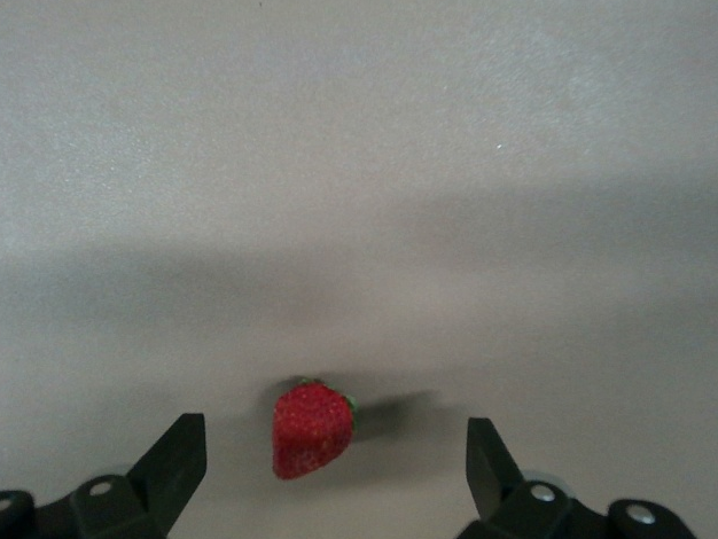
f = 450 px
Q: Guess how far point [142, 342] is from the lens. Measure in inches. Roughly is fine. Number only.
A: 7
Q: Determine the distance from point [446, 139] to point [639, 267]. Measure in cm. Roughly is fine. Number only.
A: 9
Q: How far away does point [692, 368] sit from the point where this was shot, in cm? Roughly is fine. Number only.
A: 17
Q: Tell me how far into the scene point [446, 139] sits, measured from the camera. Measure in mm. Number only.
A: 159
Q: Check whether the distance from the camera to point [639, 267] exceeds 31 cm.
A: No.
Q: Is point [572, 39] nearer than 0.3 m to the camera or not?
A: Yes.
